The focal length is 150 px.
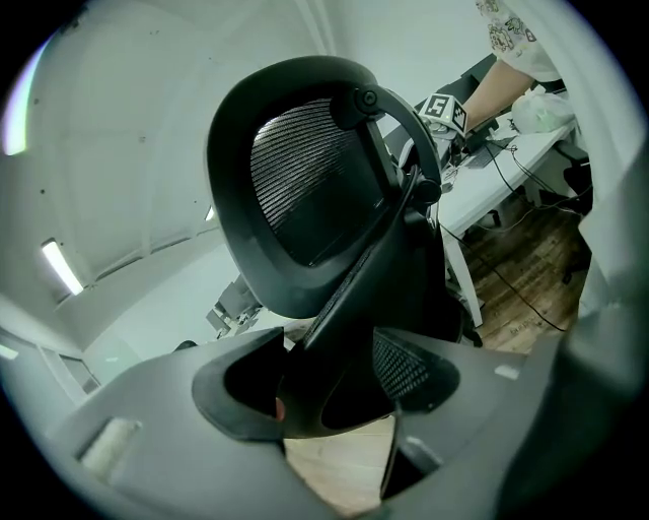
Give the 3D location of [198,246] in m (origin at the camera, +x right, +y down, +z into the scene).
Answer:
(-3.453, -0.286, 3.431)

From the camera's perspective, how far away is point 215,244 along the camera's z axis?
3891 mm

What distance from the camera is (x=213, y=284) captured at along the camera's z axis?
319.6 cm

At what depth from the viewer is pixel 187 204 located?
2592mm

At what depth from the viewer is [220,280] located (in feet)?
11.161

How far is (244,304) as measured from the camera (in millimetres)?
1407

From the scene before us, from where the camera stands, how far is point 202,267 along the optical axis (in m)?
3.216

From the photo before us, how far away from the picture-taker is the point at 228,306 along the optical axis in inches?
60.46

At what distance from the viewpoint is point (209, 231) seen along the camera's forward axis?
398.5cm

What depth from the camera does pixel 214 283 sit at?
322.7cm

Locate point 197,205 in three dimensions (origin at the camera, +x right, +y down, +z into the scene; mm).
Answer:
(-3062, -1219, 2907)
